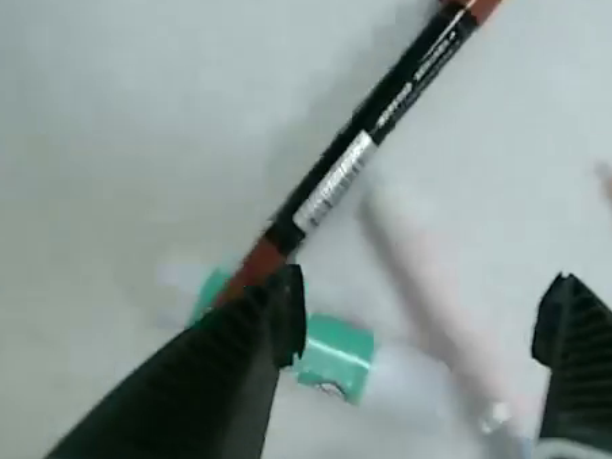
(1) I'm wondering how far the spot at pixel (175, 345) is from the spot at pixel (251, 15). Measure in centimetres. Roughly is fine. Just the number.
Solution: 10
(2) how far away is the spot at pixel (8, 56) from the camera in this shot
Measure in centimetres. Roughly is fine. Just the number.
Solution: 17
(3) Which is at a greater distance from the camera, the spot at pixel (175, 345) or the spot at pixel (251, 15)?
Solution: spot at pixel (251, 15)
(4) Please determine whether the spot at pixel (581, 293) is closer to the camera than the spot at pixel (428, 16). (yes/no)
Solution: Yes.
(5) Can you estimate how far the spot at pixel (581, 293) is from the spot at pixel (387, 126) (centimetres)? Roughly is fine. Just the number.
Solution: 7
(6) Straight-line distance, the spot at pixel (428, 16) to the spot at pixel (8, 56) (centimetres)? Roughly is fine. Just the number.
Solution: 12
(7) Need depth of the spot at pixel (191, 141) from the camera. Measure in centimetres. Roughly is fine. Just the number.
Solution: 18
